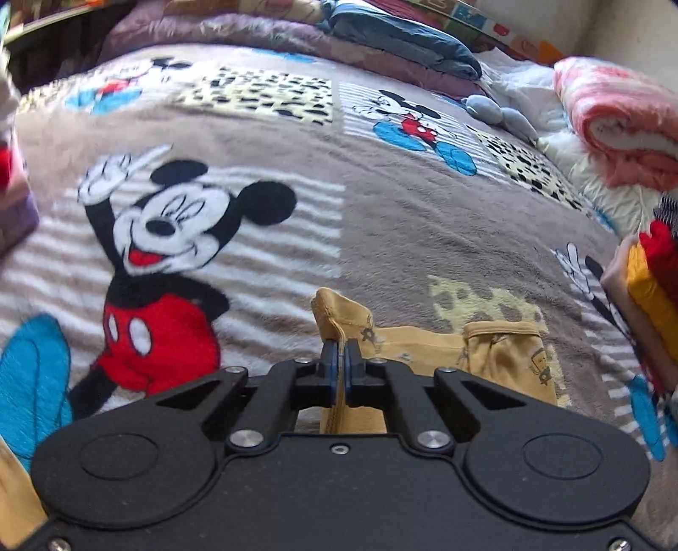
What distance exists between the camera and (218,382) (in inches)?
3.39

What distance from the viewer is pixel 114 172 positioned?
26.8 centimetres

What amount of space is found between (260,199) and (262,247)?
0.063 m

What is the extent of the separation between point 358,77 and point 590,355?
2.681ft

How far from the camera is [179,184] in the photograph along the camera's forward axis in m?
0.276

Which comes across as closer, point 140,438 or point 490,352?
point 140,438

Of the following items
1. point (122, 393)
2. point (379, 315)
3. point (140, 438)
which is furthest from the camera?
point (379, 315)

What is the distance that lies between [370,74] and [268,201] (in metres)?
0.767

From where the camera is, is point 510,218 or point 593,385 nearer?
point 593,385

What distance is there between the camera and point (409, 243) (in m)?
0.298

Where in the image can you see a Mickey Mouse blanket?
[381, 203]

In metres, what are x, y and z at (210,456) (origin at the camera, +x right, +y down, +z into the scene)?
(-0.027, 0.038, 0.054)

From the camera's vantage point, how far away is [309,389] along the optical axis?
9.4 centimetres

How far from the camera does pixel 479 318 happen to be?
0.259m

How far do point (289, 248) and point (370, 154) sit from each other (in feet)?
0.731

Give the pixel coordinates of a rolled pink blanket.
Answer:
(618, 123)

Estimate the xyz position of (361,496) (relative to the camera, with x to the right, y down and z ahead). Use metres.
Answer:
(0.004, 0.041, 0.047)

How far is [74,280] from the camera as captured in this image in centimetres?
17.7

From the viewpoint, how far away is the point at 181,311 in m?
0.190
